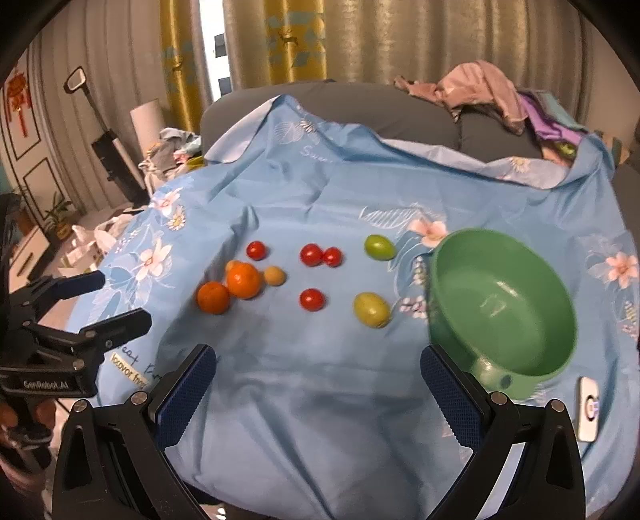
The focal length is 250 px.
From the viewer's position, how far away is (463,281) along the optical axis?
292mm

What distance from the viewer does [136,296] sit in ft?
1.030

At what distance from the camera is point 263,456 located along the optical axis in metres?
0.177

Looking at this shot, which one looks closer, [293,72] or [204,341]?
[204,341]

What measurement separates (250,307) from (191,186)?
410 mm

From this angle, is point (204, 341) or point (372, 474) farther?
point (204, 341)

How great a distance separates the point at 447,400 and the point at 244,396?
7.57 inches

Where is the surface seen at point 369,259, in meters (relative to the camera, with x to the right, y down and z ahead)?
(0.072, -0.021, 0.348)

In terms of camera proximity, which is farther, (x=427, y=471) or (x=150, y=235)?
(x=150, y=235)

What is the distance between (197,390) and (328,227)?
335 mm

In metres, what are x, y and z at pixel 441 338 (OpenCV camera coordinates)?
(0.118, 0.062, 0.211)

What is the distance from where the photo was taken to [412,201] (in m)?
0.439

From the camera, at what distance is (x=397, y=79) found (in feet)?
1.703

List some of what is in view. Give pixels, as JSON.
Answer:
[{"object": "green bowl", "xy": [560, 304]}, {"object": "window", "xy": [210, 44]}]

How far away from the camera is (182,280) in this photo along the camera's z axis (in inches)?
13.20

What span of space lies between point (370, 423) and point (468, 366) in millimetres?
101

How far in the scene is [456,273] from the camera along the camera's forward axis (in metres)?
0.290

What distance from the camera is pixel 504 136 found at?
1.444ft
